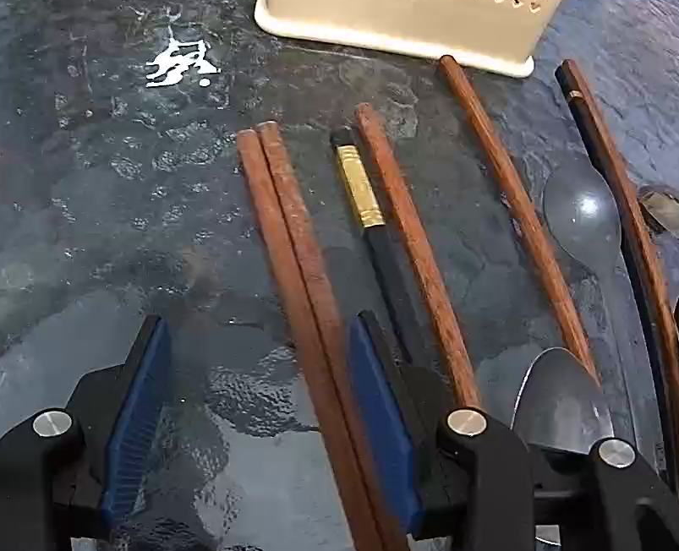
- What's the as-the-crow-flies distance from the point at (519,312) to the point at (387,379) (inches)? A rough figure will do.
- about 3 inches
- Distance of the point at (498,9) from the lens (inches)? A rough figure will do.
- about 8 inches
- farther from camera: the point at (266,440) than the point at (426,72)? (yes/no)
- no
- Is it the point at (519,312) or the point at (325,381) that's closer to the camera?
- the point at (325,381)
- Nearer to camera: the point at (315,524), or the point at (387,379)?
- the point at (387,379)
